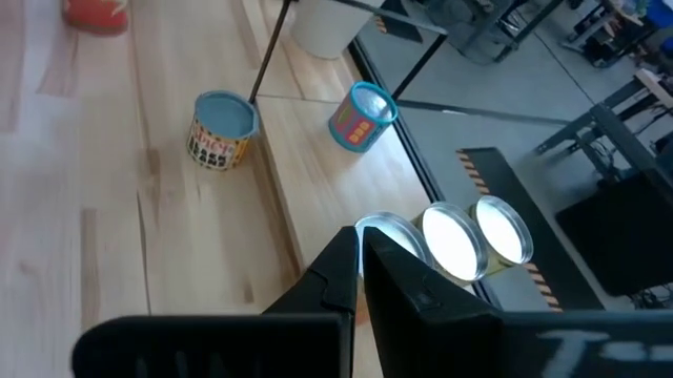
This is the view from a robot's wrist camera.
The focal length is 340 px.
**From this photo, how wide is the teal-rimmed can at pixel (365,114) (mm)? Just the number.**
58

**Before I go further, how long is the teal-rimmed can at pixel (365,114) (mm)? Just the number.**
84

**How much distance separates the camera from the teal-rimmed can at pixel (365,114) (mm)? Just the number.**
377

